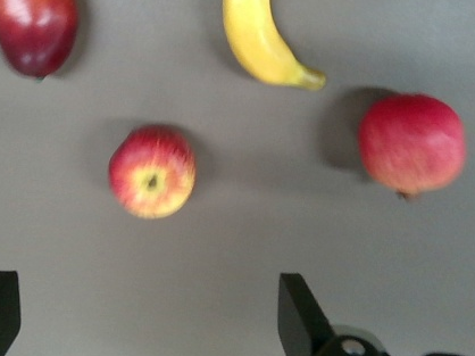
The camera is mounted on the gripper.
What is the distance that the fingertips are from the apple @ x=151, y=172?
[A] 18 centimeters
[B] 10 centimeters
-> A
